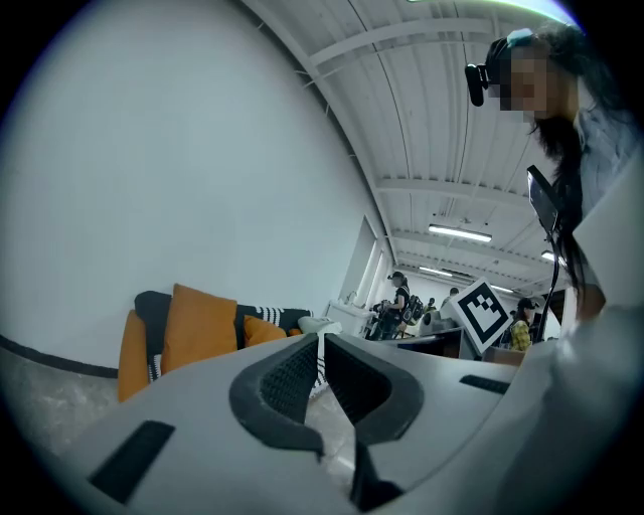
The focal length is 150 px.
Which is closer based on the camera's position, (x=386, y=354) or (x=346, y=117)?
(x=386, y=354)

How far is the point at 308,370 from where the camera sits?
90mm

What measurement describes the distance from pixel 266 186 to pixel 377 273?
12.023 feet

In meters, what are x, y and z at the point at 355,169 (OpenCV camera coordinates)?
(0.494, -1.295, 2.036)

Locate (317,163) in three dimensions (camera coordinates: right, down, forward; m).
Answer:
(-0.047, -0.942, 1.386)

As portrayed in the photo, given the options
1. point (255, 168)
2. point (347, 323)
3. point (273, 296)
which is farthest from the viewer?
point (347, 323)

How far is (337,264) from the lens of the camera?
2033mm

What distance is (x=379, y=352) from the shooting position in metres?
0.075

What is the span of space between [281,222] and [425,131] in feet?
6.042

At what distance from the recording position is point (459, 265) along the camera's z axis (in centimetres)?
362.4

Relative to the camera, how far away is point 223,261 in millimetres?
867

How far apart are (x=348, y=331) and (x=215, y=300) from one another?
1.641 m

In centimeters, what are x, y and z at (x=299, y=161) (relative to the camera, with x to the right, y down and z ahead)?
(-20.1, -84.4, 120.4)

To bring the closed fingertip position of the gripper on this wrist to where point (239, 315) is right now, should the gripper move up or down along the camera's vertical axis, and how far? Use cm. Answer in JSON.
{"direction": "down", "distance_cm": 34.9}

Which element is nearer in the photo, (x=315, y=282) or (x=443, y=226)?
(x=315, y=282)

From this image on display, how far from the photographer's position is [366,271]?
10.825ft

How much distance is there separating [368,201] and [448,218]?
1527 mm

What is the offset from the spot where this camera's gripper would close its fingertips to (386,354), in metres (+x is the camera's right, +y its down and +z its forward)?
(0.028, 0.001, -0.038)

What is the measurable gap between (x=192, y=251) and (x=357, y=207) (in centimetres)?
214.6

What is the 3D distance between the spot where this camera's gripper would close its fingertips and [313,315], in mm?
1769

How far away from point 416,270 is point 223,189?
18.114 ft

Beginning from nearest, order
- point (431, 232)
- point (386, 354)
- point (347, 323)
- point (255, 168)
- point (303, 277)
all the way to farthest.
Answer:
point (386, 354) → point (255, 168) → point (303, 277) → point (347, 323) → point (431, 232)

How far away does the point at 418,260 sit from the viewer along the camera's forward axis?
424.6 centimetres

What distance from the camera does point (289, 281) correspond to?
4.500ft

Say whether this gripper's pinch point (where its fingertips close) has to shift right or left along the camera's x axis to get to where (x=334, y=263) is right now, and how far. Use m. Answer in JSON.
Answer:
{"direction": "right", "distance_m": 0.154}

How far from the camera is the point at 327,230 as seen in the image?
172.3 cm

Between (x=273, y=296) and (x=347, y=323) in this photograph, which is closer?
(x=273, y=296)
